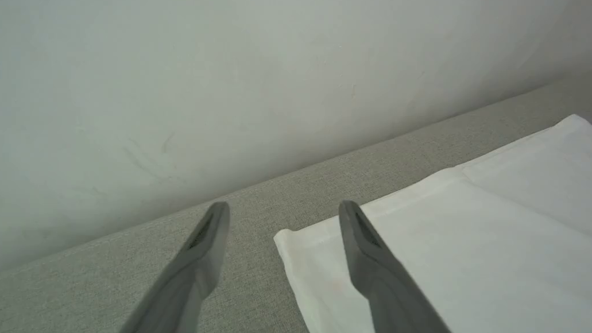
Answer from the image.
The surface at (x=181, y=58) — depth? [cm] About 21 centimetres
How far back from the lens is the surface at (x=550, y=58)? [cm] About 38 centimetres
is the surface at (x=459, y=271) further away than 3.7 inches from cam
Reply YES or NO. YES
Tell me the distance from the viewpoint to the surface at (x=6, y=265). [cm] About 31 centimetres
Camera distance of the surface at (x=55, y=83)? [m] About 0.19 metres
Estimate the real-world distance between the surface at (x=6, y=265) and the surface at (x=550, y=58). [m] About 0.74 metres
